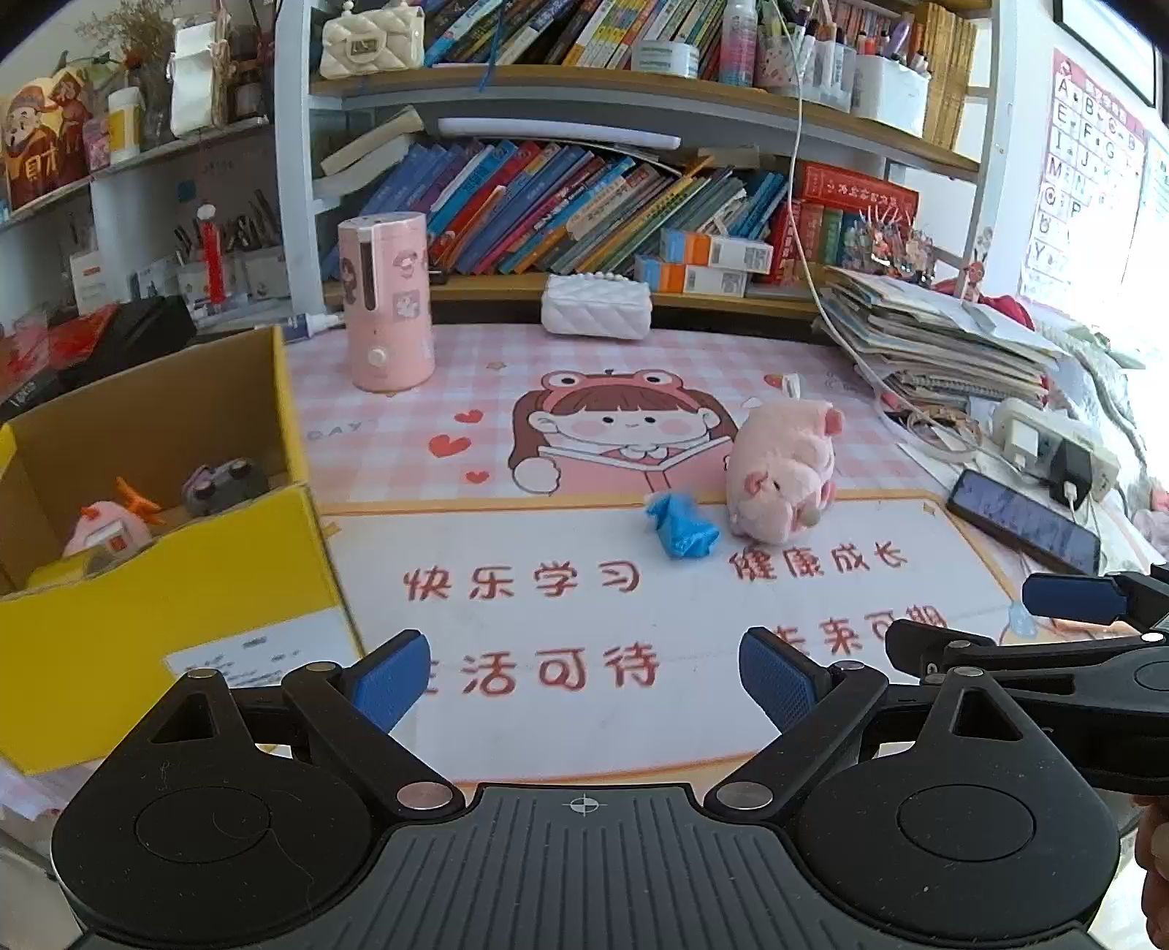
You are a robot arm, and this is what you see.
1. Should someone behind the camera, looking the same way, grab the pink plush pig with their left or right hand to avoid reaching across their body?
right
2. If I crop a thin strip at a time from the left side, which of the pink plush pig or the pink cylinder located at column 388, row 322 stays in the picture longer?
the pink plush pig
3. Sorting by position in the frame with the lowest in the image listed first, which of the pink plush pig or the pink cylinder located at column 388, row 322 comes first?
the pink plush pig
